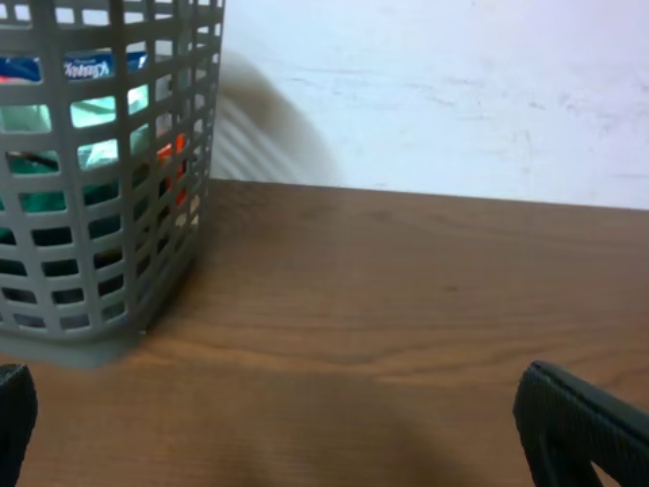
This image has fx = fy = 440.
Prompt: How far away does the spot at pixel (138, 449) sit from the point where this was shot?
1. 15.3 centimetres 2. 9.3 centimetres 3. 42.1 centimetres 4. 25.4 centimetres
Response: 4.

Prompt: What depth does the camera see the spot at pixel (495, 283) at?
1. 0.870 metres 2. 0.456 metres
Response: 2.

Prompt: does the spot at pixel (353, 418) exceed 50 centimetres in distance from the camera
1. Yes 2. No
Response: 2.

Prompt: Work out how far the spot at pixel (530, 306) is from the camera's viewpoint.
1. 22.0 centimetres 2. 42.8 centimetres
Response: 2.

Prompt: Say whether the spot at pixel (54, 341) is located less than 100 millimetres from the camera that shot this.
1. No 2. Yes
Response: 1.

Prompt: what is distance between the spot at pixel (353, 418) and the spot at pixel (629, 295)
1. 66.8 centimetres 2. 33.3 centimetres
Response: 2.

